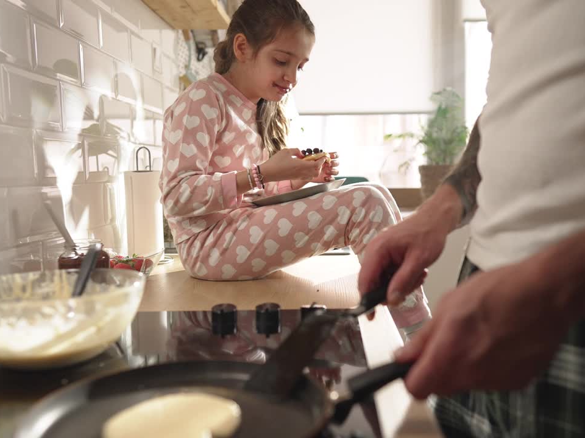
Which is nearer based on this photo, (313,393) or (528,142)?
(313,393)

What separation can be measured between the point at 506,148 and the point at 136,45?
1.27 meters

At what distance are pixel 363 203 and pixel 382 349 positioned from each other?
2.30 feet

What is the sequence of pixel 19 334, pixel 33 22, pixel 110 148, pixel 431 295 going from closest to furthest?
pixel 19 334 < pixel 33 22 < pixel 110 148 < pixel 431 295

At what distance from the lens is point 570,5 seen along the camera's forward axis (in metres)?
0.48

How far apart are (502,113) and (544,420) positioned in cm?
31

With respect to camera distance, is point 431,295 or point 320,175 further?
point 431,295

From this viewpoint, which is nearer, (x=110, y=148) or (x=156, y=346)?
(x=156, y=346)

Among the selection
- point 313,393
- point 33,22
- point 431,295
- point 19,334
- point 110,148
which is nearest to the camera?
point 313,393

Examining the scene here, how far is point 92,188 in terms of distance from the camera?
125 centimetres

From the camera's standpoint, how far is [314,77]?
114 inches

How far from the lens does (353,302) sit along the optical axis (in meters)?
0.98

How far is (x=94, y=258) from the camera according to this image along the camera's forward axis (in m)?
0.60

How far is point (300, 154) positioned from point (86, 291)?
0.78 m

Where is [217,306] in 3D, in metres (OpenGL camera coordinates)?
(-0.09, -0.11, -0.67)

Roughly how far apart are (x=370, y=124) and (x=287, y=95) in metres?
1.24

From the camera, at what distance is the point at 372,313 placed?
69 cm

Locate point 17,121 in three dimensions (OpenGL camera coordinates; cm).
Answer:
(-47, 17, -94)

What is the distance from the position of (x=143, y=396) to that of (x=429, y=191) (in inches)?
97.7

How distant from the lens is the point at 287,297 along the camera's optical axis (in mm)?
1057

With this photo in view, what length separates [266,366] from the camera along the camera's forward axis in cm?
44

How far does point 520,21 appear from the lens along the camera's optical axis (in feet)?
1.77

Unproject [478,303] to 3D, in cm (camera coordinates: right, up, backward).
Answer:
(13, -6, -36)
